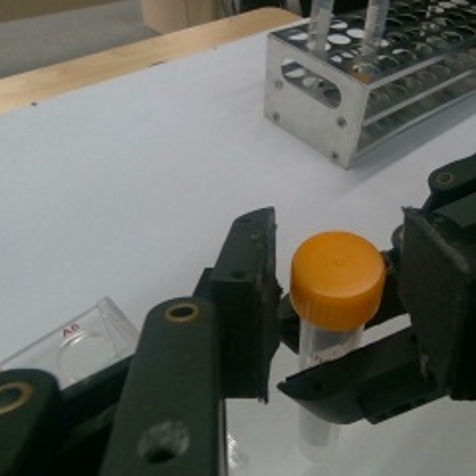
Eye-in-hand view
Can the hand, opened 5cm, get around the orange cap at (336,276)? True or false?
True
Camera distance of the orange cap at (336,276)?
~3.7in
